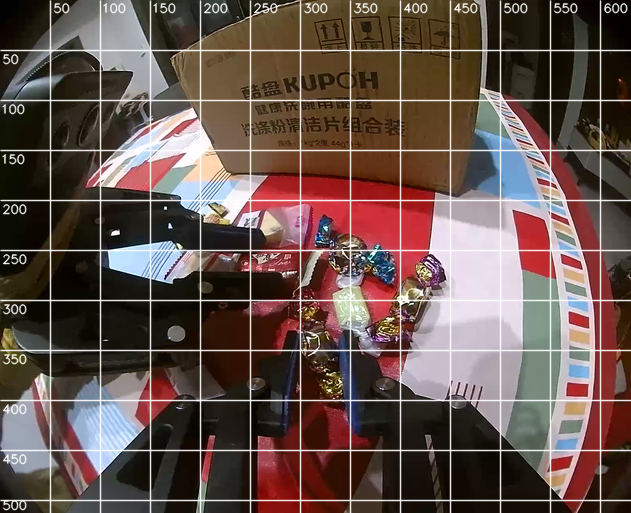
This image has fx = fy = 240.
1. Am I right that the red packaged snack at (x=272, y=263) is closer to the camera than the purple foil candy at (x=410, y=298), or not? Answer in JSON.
{"estimate": false}
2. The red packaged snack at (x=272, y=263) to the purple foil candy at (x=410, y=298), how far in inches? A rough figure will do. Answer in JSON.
{"estimate_in": 3}
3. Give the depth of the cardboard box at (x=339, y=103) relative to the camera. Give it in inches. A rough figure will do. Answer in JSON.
{"estimate_in": 5}
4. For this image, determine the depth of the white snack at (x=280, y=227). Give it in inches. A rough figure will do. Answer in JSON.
{"estimate_in": 7}
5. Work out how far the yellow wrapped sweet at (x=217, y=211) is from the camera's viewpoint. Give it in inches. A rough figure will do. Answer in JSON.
{"estimate_in": 8}
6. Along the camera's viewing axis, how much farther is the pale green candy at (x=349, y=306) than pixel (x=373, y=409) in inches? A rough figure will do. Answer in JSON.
{"estimate_in": 2}
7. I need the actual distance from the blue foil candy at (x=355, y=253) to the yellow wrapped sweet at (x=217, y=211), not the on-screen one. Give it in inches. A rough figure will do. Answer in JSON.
{"estimate_in": 5}
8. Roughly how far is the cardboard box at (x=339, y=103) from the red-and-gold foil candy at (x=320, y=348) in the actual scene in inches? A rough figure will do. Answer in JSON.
{"estimate_in": 6}
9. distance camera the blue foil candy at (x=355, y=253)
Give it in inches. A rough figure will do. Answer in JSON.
{"estimate_in": 6}
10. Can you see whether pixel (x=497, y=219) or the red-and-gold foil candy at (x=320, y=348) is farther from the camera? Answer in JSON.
{"estimate": "pixel (x=497, y=219)"}
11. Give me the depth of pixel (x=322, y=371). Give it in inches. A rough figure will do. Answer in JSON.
{"estimate_in": 4}
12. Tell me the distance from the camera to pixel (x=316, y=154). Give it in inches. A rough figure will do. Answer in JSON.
{"estimate_in": 7}
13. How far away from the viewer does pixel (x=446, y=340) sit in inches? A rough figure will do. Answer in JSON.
{"estimate_in": 5}
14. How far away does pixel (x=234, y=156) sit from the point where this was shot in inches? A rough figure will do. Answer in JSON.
{"estimate_in": 8}
